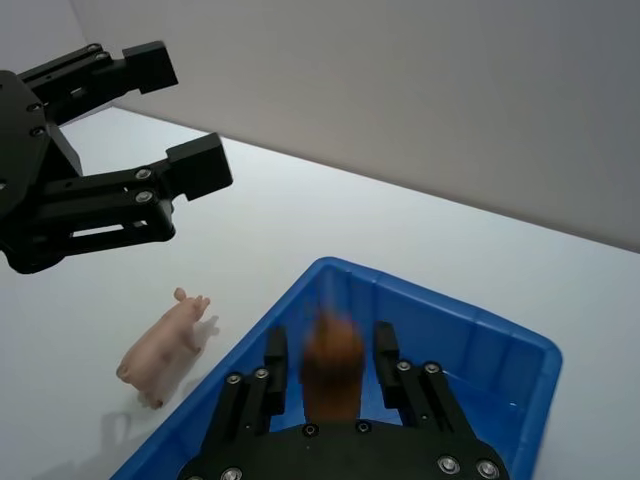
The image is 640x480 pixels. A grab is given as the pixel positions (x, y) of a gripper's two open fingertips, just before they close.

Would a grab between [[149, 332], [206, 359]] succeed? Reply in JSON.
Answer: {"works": true}

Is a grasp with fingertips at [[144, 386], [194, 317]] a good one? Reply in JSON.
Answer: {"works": false, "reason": "too_narrow"}

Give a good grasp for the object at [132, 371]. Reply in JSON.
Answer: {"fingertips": [[104, 384], [179, 399]]}

